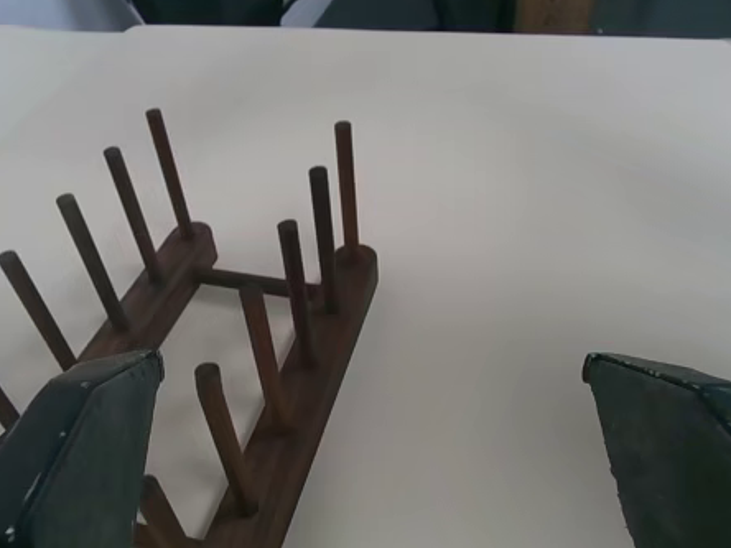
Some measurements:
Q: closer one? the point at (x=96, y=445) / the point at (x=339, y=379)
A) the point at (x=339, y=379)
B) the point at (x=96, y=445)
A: B) the point at (x=96, y=445)
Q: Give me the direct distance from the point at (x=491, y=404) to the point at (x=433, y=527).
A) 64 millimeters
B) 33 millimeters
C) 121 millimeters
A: A) 64 millimeters
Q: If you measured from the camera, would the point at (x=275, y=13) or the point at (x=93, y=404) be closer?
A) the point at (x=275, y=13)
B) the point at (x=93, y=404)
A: B) the point at (x=93, y=404)
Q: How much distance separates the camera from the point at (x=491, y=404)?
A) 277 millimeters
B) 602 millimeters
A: A) 277 millimeters
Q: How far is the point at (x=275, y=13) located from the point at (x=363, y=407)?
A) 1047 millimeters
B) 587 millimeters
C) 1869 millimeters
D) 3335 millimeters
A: A) 1047 millimeters
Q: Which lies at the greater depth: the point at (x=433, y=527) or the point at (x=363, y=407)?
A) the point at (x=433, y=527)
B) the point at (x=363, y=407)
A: B) the point at (x=363, y=407)
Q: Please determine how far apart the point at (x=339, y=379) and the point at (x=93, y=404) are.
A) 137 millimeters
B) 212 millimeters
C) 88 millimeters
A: B) 212 millimeters
